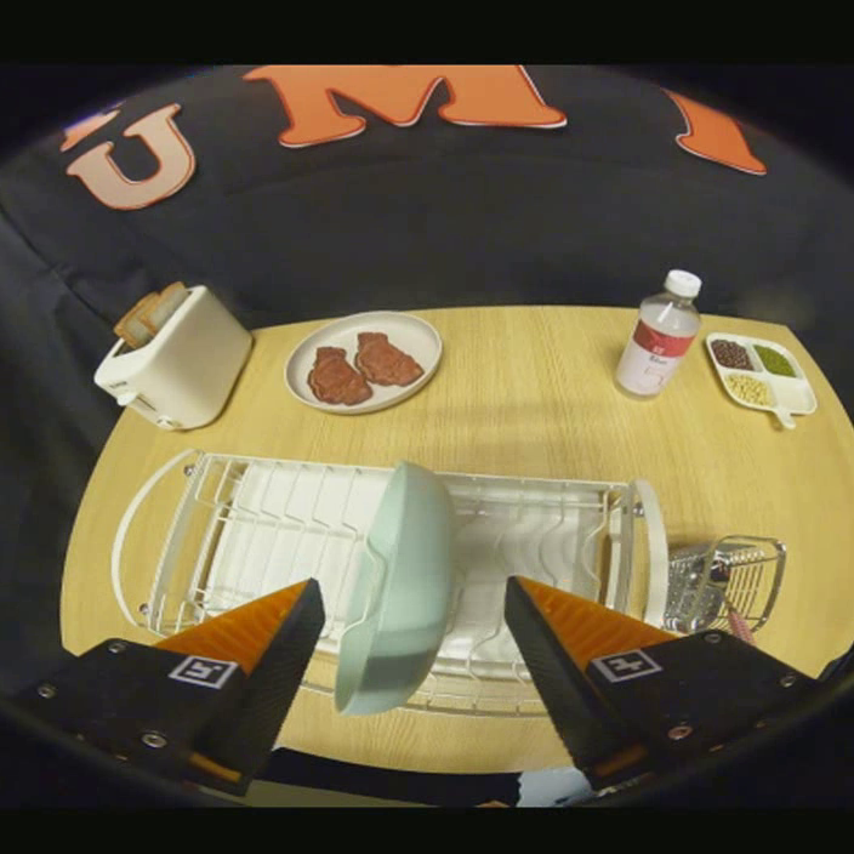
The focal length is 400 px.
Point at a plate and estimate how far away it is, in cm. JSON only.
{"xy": [413, 335], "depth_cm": 48.6}
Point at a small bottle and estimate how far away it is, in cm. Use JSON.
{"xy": [665, 331], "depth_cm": 27.3}
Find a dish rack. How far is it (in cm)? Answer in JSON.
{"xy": [272, 517], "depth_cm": 39.9}
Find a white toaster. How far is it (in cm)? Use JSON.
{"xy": [170, 377], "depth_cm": 41.1}
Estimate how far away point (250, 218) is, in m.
0.482
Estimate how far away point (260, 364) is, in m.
0.543
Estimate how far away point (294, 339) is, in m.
0.553
